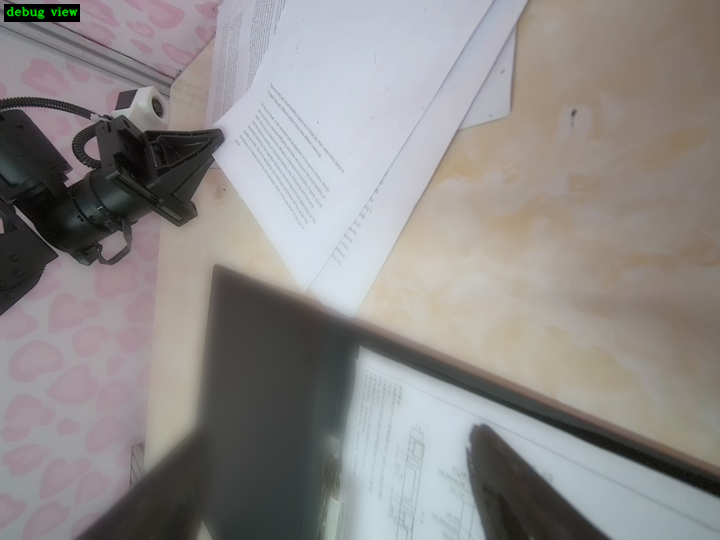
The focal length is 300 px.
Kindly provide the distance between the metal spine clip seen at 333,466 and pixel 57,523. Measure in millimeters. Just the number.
731

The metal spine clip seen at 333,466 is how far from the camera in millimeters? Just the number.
226

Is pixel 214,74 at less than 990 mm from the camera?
yes

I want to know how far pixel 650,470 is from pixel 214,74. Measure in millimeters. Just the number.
535

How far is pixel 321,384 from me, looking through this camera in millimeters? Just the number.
238

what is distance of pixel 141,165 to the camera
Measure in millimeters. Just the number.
286

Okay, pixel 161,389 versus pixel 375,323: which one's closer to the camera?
pixel 375,323

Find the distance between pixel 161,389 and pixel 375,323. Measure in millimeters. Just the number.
511

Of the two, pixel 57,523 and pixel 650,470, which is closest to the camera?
pixel 650,470

